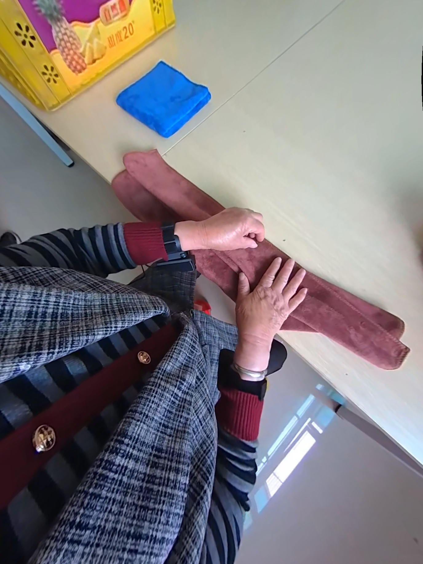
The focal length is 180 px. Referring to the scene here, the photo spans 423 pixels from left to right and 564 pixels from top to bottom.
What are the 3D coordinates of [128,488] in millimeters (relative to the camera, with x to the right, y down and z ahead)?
(-55, 135, 121)

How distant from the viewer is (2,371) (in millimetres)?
118

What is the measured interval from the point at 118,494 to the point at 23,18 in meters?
0.760

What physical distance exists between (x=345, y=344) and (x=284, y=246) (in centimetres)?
21.1

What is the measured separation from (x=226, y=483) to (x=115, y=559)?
0.191 metres

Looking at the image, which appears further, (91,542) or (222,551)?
(222,551)

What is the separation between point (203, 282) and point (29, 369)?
995 millimetres

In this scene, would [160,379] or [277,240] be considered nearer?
[160,379]

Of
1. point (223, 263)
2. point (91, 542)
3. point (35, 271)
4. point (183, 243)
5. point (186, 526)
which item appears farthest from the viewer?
point (223, 263)

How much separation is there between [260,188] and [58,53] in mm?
551

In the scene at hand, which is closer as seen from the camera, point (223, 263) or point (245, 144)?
point (223, 263)

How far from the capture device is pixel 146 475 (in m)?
0.131

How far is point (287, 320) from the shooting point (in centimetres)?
34.0

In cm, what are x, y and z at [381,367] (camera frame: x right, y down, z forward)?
(28.9, 14.4, 31.4)

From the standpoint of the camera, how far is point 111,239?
28.8 cm

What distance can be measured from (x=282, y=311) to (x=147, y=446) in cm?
26.1

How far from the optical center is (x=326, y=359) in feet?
1.090

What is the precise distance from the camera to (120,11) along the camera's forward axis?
448mm

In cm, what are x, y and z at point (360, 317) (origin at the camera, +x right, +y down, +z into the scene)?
(26.2, 6.2, 32.5)

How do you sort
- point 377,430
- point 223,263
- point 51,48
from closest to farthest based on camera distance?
point 223,263 < point 51,48 < point 377,430

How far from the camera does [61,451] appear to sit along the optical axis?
13.2 cm

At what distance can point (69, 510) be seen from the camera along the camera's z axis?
10.3 centimetres

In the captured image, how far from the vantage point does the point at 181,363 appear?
20.1 centimetres
